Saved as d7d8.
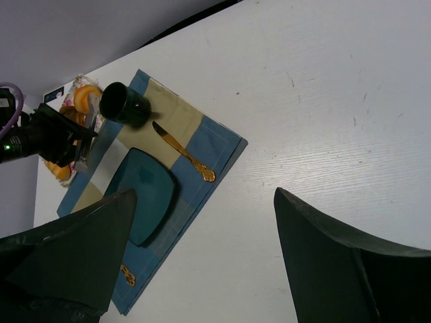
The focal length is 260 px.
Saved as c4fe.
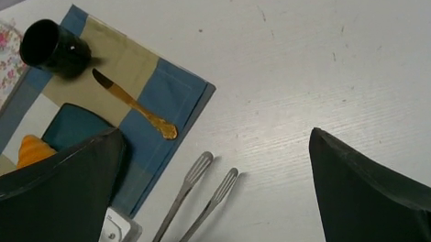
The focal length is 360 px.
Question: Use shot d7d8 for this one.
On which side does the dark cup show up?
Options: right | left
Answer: left

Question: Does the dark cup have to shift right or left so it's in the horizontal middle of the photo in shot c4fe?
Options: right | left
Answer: right

